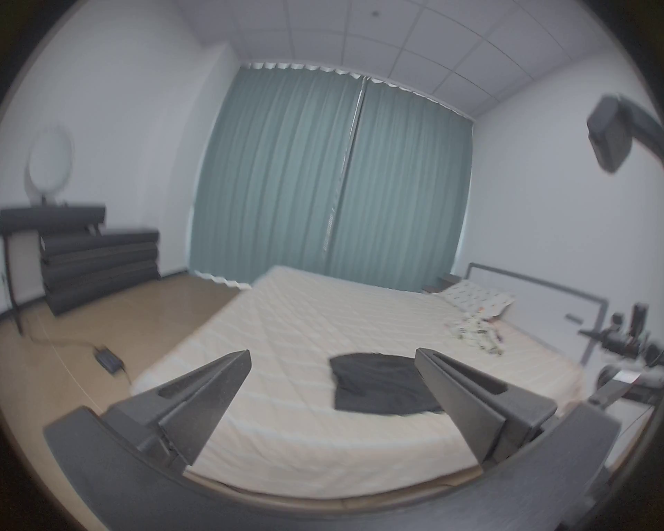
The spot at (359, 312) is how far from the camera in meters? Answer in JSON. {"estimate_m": 0.95}
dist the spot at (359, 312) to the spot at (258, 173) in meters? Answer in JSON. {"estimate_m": 1.80}
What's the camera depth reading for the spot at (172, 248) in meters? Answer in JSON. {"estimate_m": 1.57}
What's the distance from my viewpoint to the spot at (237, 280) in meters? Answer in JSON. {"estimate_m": 1.97}
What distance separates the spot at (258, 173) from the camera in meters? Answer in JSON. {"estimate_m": 1.77}
